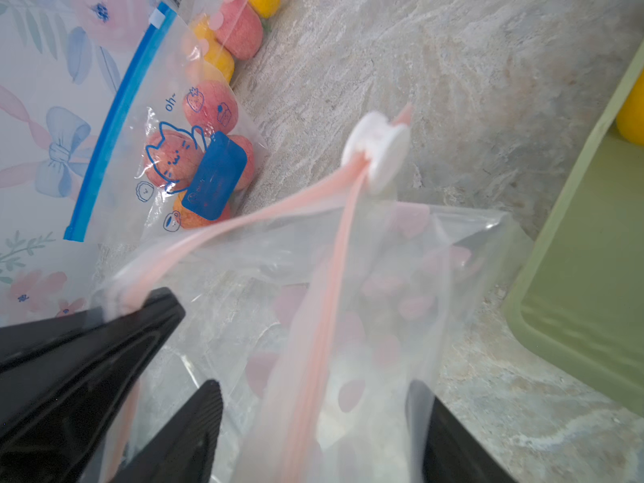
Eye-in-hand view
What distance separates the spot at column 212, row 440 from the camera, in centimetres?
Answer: Somewhere near 8.6 cm.
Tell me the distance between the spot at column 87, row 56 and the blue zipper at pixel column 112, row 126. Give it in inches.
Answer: My estimate is 14.5 in.
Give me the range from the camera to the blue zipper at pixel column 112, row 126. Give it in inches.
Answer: The camera is 10.1 in from the blue zipper at pixel column 112, row 126.
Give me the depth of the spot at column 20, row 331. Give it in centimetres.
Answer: The camera is 8.8 cm from the spot at column 20, row 331.
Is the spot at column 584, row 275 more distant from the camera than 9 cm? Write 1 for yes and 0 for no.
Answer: 1
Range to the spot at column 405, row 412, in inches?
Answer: Maybe 3.8 in.
